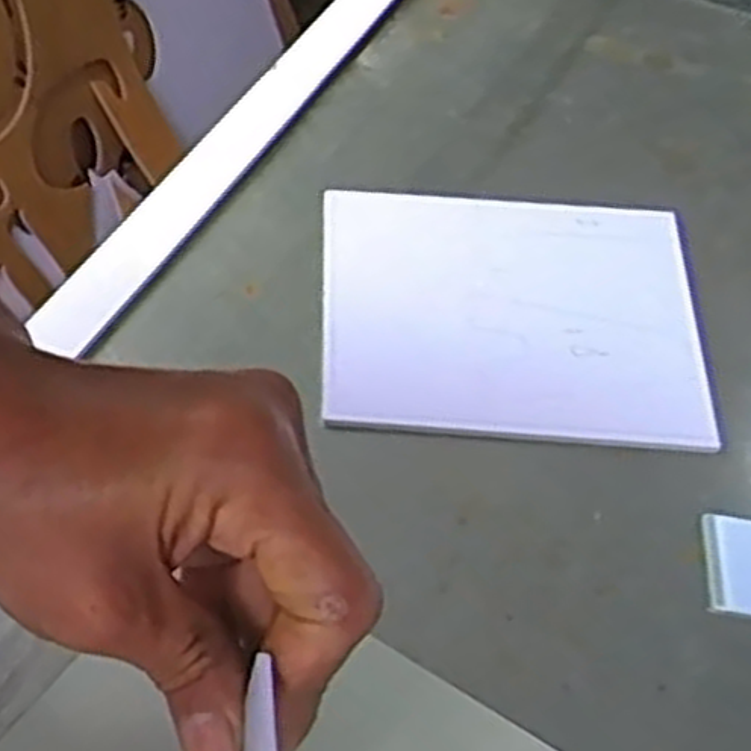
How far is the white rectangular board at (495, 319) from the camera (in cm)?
46.0
